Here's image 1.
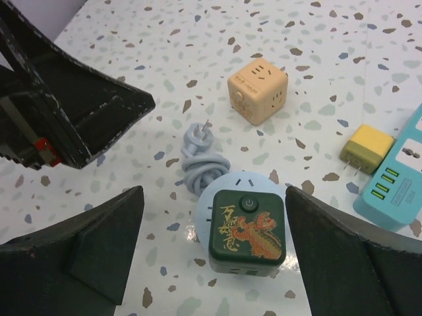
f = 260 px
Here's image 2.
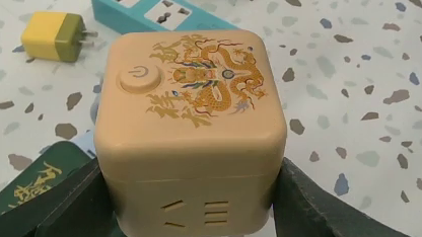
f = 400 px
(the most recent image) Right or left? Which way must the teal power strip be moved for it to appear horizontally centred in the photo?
right
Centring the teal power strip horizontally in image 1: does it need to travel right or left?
left
